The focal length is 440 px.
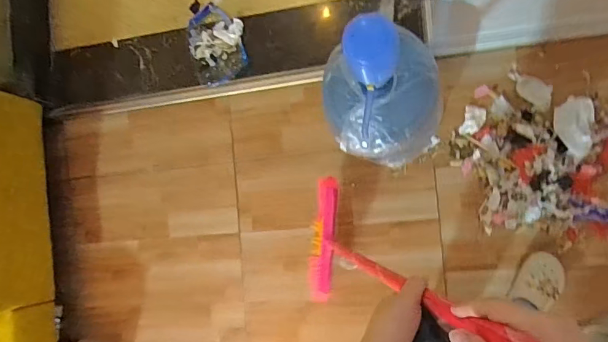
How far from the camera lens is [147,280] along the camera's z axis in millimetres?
1382

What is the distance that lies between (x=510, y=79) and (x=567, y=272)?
52.7 cm

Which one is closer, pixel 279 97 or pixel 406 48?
pixel 406 48

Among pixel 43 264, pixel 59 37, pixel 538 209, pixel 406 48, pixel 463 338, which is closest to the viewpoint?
pixel 463 338

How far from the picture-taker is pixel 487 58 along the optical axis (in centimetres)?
122.9

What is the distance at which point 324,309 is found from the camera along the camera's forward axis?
130.4 cm

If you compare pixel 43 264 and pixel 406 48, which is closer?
pixel 406 48

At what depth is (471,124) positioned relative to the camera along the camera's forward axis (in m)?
1.205

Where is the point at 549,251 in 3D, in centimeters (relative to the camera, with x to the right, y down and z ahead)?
(63.9, 21.1, 112.9)

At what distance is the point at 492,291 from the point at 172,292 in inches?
36.80

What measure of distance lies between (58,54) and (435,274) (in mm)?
1353

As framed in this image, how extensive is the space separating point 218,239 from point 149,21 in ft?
2.357

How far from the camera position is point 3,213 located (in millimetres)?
1203

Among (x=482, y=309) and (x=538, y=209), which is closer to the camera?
(x=482, y=309)

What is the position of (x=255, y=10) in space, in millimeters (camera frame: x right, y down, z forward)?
(-146, -487, 1384)

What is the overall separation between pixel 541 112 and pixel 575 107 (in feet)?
0.257

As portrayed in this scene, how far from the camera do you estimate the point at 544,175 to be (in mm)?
1118

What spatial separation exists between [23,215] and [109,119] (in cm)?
37.5

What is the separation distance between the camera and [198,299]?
133.9 centimetres

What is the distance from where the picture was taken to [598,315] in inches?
42.38

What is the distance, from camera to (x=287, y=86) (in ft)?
4.304

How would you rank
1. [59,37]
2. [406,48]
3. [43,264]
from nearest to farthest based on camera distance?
1. [406,48]
2. [43,264]
3. [59,37]

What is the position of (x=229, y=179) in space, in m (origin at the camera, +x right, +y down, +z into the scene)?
(-0.226, 0.029, 1.345)
